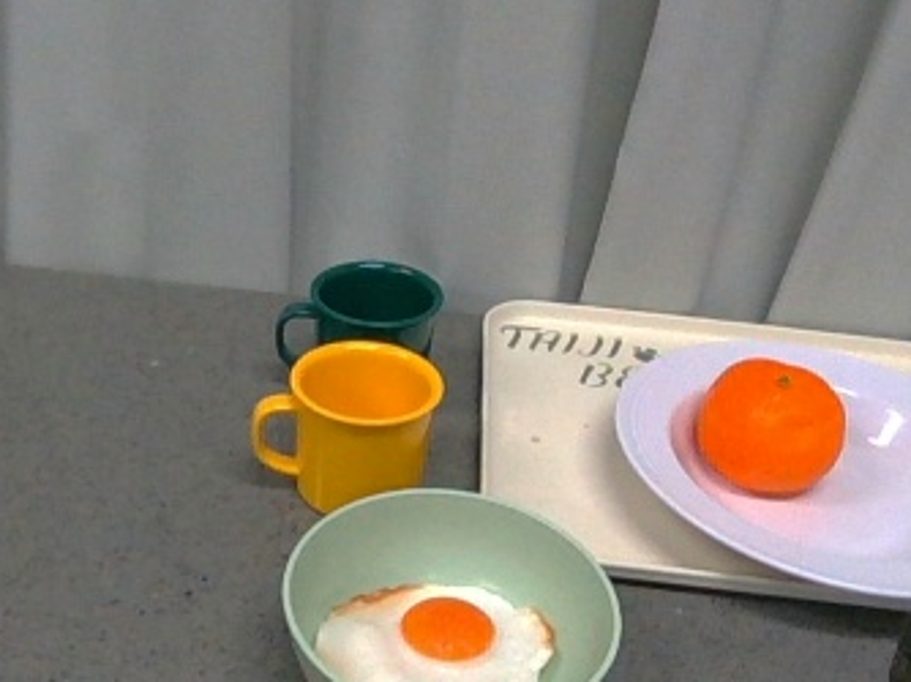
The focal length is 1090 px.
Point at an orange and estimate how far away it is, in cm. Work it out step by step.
Location: (773, 421)
Endpoints: (703, 405), (840, 451)
Apparent size = √((840 − 703)² + (451 − 405)²) = 145 px
Actual size ≈ 7.1 cm
Distance from the camera = focal length × actual size / apparent size = 1090 × 7.1 / 145 = 53.4 cm
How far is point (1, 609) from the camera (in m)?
0.49
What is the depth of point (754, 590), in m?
0.53
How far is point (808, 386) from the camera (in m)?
0.56
